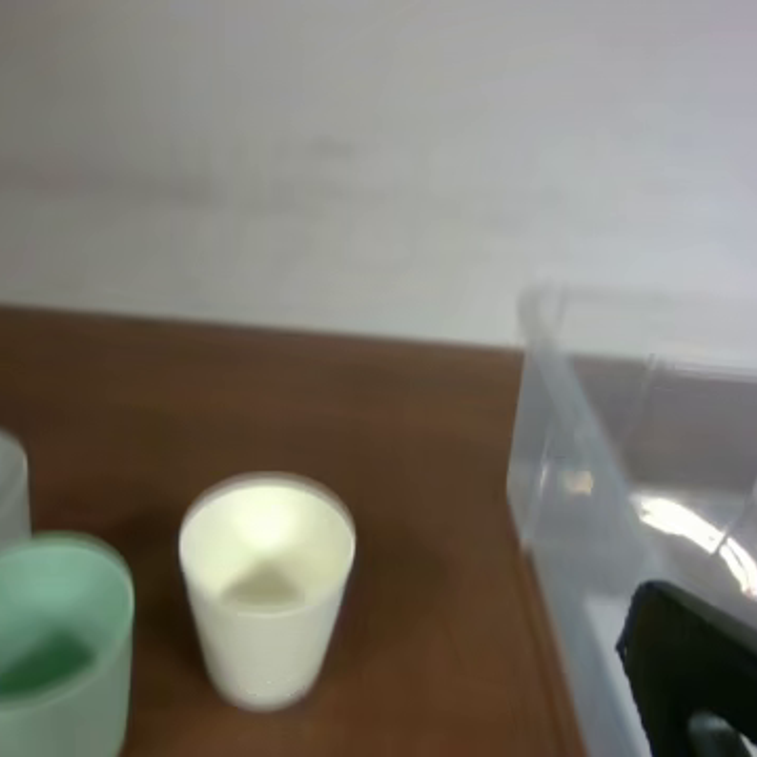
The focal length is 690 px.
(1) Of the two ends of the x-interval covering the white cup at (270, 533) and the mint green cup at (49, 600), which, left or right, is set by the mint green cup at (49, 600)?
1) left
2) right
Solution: 1) left
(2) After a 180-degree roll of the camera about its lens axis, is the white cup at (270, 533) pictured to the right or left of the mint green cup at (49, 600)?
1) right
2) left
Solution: 2) left
